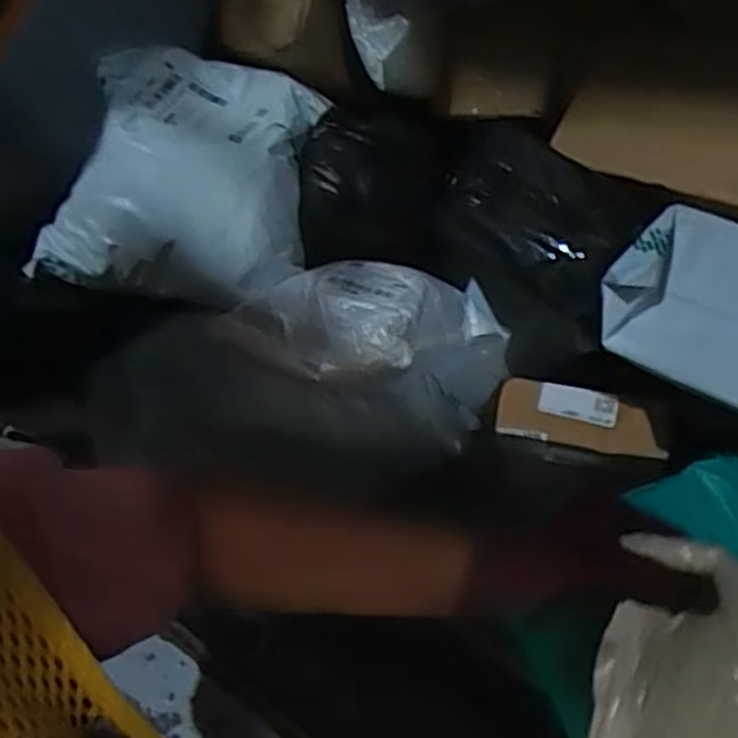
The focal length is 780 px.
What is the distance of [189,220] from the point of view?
2.372 ft

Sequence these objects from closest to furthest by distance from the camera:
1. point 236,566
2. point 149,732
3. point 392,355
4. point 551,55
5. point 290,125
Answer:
1. point 149,732
2. point 236,566
3. point 392,355
4. point 551,55
5. point 290,125

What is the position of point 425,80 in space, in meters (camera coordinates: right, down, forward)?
(0.057, -0.290, 0.783)

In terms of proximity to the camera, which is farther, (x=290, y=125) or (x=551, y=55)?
(x=290, y=125)

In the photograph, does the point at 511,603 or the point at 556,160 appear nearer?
the point at 511,603

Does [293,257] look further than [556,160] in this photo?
Yes

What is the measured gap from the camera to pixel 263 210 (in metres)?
0.74

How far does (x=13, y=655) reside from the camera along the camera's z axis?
0.25 m

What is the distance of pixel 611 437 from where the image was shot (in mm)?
757

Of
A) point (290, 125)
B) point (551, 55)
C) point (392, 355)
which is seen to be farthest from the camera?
point (290, 125)

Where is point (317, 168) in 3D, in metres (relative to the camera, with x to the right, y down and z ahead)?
(-0.051, -0.197, 0.770)

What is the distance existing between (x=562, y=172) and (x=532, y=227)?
60 millimetres

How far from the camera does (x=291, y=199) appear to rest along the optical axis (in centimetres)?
76.7

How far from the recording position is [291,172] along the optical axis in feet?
2.53

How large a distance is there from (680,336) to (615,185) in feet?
0.49

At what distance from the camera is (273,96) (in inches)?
31.20

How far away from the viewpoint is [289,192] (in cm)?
76.6

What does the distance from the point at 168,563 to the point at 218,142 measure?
450mm

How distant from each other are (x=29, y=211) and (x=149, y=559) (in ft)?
2.31

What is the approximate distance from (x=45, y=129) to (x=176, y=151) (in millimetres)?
207

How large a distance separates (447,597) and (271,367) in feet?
0.95

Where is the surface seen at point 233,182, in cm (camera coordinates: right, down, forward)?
(-12.6, -17.3, 72.5)

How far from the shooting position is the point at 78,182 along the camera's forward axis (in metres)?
0.74
